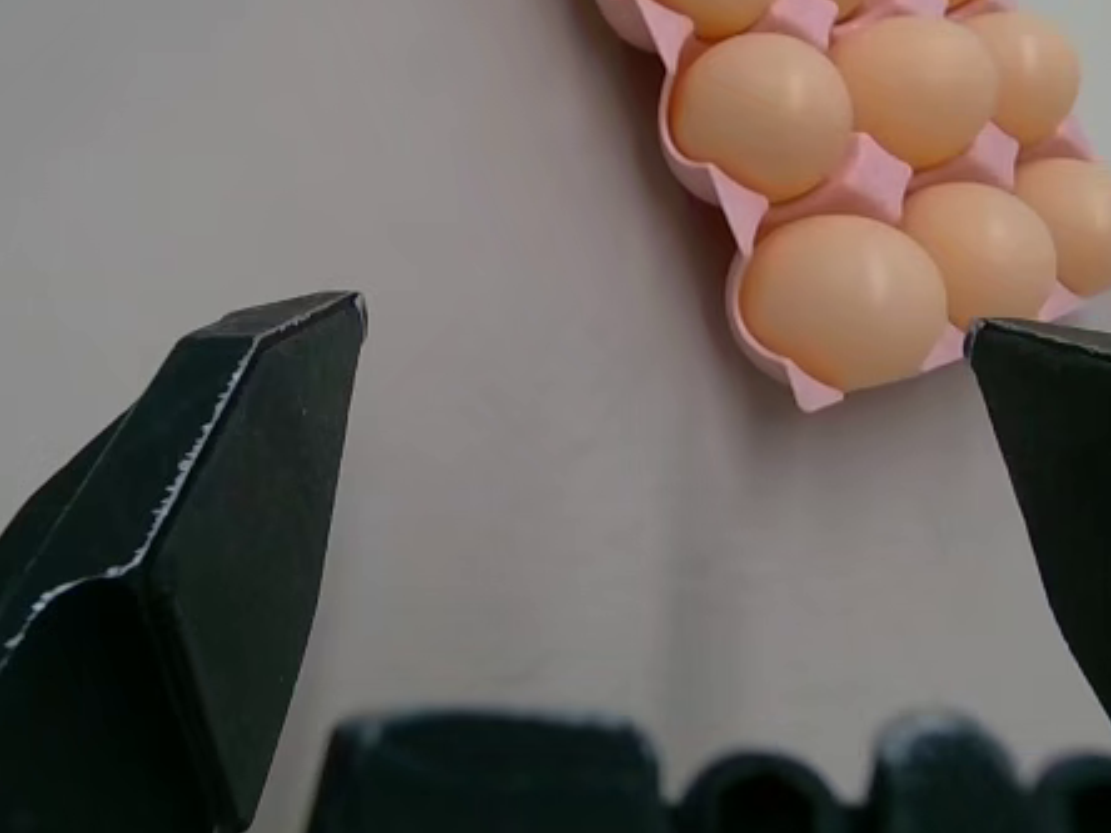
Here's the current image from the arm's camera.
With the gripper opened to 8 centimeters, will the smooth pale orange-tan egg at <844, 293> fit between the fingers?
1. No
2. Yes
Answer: 2.
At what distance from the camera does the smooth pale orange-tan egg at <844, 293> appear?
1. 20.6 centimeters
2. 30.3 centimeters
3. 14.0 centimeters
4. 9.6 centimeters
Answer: 1.
